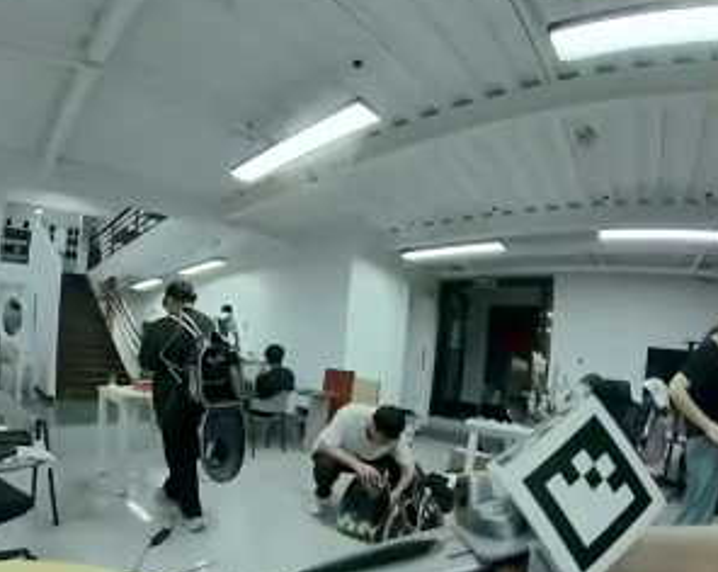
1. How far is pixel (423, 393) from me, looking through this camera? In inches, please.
208.6
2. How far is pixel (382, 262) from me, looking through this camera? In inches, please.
193.8
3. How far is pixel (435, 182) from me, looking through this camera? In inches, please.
150.3
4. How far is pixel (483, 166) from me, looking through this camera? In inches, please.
135.5
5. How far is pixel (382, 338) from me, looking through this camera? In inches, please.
190.3
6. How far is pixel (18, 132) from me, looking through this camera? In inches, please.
85.0
